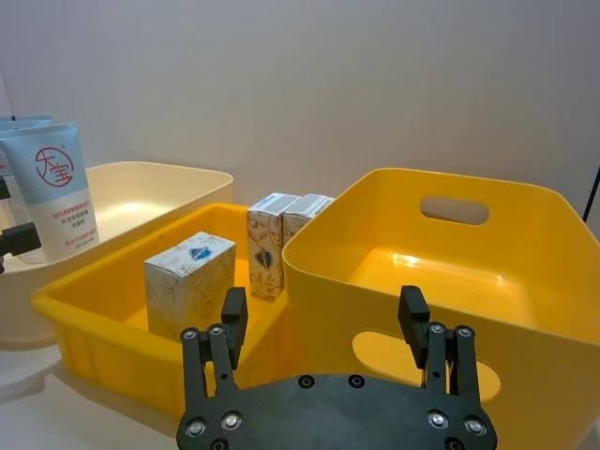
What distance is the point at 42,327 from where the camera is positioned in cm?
31.5

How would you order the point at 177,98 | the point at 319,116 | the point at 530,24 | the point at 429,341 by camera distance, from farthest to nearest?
the point at 177,98 > the point at 319,116 > the point at 530,24 > the point at 429,341

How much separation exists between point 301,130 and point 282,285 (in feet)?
0.780

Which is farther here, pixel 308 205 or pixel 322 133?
pixel 322 133

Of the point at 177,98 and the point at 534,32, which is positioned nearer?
the point at 534,32

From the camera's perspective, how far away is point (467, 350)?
0.140m

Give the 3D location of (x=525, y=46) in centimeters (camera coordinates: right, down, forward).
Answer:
(23.4, -18.7, 38.2)

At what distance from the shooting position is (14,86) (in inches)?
28.34

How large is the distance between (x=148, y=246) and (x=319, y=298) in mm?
219

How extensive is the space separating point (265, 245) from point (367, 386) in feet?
0.832

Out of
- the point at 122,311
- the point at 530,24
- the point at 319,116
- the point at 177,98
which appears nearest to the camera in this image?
the point at 122,311

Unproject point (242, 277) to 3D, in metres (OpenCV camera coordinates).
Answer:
(-0.069, 0.062, 0.432)

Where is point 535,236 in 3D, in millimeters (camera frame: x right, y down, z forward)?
(257, 13, 402)

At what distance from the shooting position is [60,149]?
35.5 cm

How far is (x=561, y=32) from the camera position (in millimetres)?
367

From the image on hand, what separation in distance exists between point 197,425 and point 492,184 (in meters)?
0.416

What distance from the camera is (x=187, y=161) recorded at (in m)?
0.612

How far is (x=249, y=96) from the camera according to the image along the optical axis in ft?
1.726

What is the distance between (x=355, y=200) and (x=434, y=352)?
0.269 meters

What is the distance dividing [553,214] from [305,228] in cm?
27.4

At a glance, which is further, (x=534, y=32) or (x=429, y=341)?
(x=534, y=32)

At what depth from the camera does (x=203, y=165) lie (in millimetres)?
601

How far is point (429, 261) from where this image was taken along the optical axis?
1.551 ft
